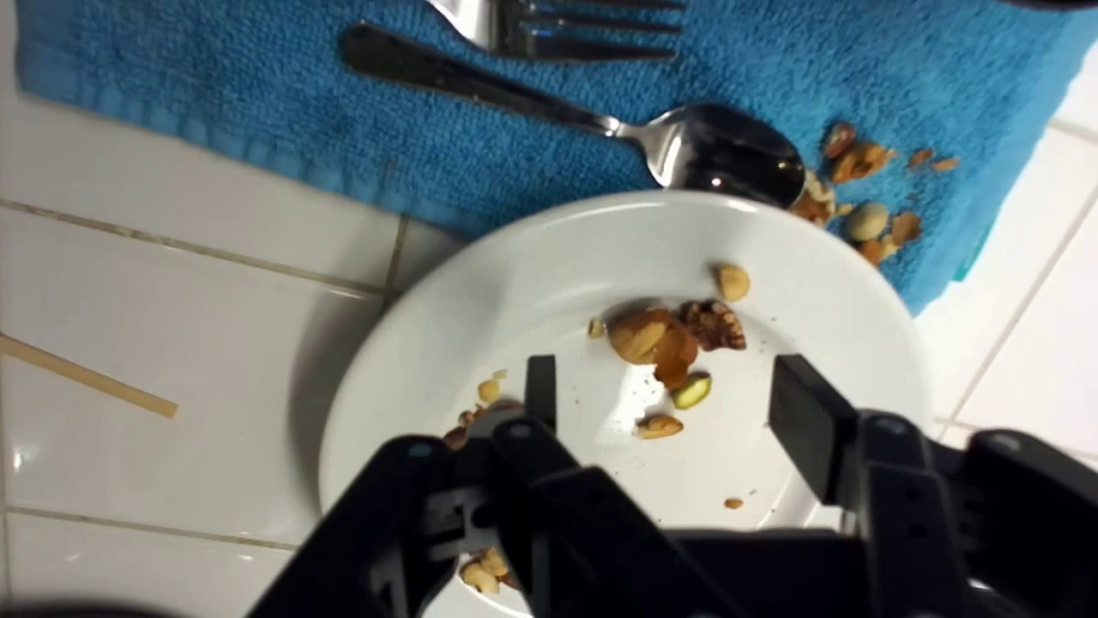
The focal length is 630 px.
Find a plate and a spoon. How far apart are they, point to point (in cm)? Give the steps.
Plate: pixel (429, 336), depth ≈ 19.0 cm
Spoon: pixel (729, 155), depth ≈ 18.9 cm
Gap across the image ≈ 10.5 cm
Depth gap = 19.0 - 18.9 = 0.1 cm
Distance = √(gap across the image² + depth gap²) = √(10.5² + 0.1²) = 10.5 cm
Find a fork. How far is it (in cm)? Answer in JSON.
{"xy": [506, 30], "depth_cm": 16.9}
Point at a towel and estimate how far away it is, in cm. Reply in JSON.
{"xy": [258, 130], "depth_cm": 17.2}
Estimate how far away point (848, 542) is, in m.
0.10
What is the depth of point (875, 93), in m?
0.19
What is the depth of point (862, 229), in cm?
20.4
